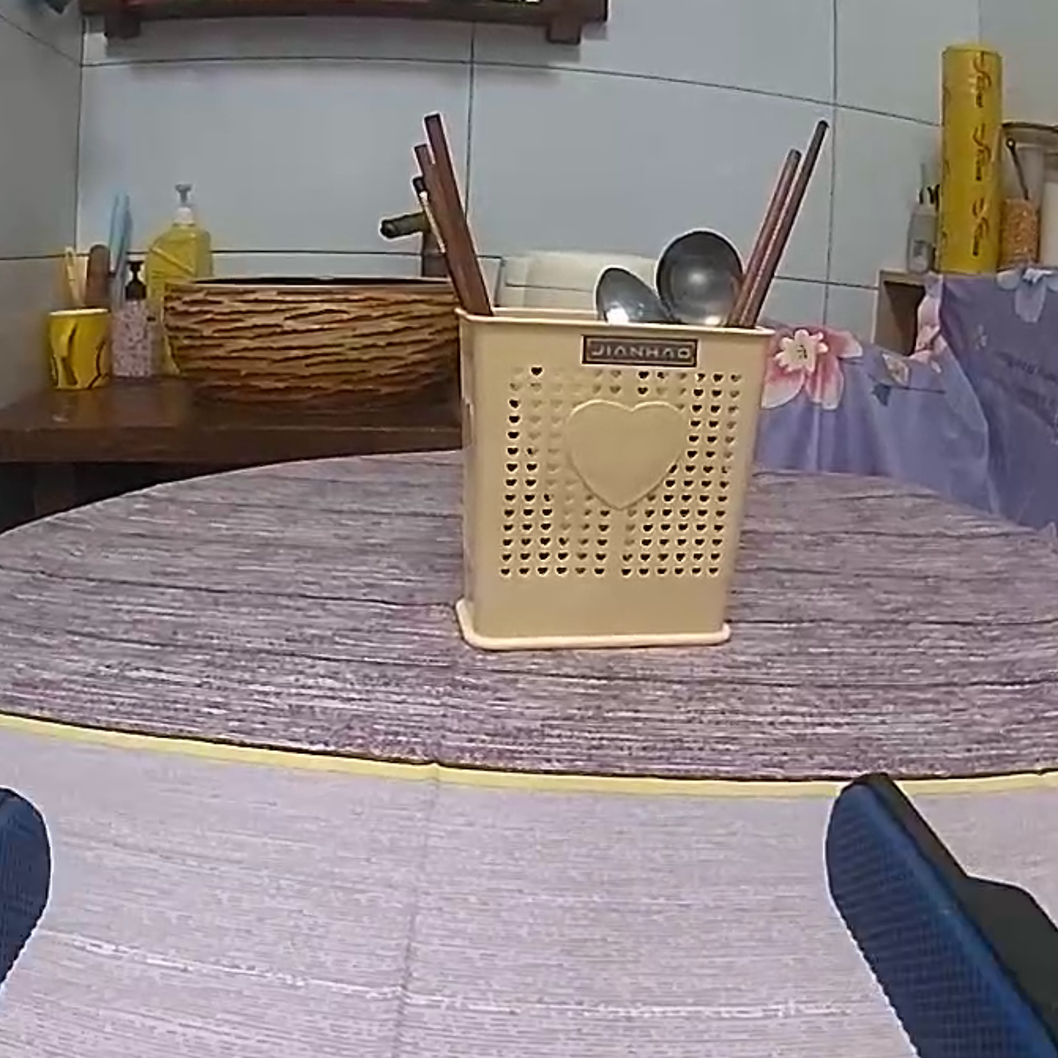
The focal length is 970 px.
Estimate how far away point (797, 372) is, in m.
1.015
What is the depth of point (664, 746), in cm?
36.4
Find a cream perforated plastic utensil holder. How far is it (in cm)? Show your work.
Location: (607, 445)
Endpoints: (465, 482), (748, 483)
Size in the image = √((748 − 465)² + (483 − 482)²) = 283 px
Physical size ≈ 13.5 cm
Distance from the camera = focal length × physical size ÷ size in the image = 970 × 13.5 ÷ 283 = 46.3 cm
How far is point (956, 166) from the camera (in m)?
1.230
